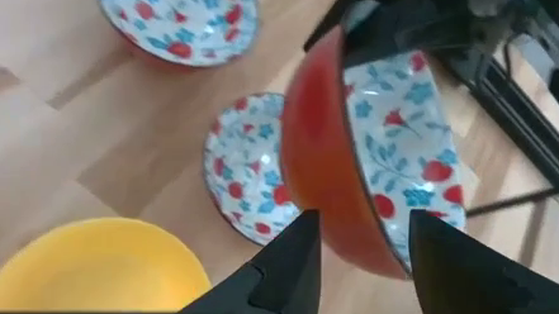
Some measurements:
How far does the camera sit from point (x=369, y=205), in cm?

11.9 centimeters.

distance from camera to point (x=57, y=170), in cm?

Depth: 29.2 centimeters.

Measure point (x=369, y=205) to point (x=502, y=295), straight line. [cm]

It's about 6.1 centimeters.

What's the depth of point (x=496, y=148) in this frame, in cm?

Point (x=496, y=148) sits about 52.0 centimeters away.

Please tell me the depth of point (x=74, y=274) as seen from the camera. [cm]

It's 27.2 centimeters away.

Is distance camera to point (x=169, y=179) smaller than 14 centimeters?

no

